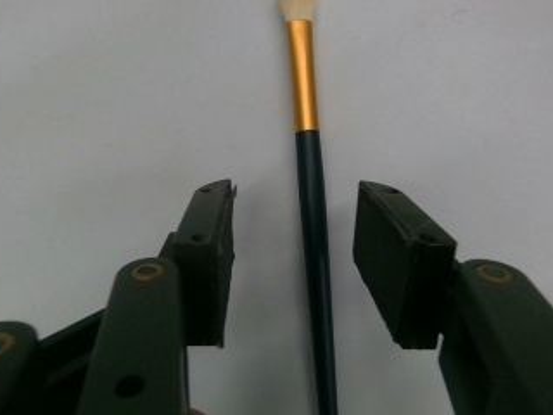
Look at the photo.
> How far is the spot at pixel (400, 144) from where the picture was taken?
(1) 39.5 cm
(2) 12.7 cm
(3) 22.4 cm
(2)
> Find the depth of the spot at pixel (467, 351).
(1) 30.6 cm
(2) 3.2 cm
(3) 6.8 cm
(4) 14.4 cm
(3)
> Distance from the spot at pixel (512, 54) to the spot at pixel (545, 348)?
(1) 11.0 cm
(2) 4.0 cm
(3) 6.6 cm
(1)
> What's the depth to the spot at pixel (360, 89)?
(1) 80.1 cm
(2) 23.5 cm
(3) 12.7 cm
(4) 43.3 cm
(3)
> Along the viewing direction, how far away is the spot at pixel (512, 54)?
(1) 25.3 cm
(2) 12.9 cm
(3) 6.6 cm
(2)
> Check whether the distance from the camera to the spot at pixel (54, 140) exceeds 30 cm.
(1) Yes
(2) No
(2)
